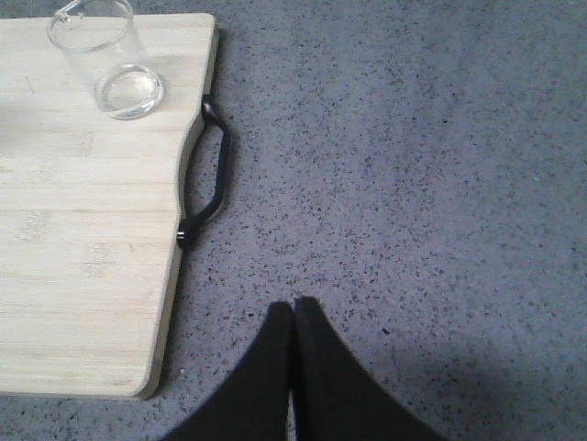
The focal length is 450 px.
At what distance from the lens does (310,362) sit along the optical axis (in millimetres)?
84

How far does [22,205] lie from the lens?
0.27 meters

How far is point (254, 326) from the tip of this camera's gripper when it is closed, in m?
0.13

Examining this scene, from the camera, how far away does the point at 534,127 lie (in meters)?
0.30

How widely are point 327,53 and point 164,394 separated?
0.856 feet

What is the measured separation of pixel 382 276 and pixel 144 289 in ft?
0.43

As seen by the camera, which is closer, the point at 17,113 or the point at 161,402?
the point at 161,402

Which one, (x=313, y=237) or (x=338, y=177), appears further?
(x=338, y=177)

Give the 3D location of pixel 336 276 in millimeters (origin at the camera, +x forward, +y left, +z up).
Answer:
(256, -22, -37)

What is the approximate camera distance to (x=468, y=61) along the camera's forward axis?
336mm

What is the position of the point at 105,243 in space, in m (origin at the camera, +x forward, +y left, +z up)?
(0.254, 0.108, -0.018)

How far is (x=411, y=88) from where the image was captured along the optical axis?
0.33m

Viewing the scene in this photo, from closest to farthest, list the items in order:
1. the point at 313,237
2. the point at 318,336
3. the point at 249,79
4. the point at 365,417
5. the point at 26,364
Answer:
the point at 365,417
the point at 318,336
the point at 26,364
the point at 313,237
the point at 249,79

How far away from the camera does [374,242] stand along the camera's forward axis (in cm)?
26.5

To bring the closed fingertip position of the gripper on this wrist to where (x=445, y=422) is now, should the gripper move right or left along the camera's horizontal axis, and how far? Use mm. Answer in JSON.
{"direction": "right", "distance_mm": 70}

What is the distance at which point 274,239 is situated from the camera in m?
0.27

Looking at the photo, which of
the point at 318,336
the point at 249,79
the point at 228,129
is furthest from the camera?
the point at 249,79

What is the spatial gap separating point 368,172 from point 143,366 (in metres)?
0.17

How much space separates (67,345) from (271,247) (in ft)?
0.38

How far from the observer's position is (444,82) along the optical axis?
1.071 feet

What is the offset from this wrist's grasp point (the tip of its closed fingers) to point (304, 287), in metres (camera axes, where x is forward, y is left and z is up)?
(0.136, -0.004, -0.011)

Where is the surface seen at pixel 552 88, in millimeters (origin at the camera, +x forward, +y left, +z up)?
(318, -179, 86)

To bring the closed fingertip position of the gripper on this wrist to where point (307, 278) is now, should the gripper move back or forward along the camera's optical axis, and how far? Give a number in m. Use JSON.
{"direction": "forward", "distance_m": 0.139}

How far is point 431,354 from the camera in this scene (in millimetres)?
232

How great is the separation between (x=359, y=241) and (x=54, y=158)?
19.8cm

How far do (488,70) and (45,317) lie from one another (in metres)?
0.33
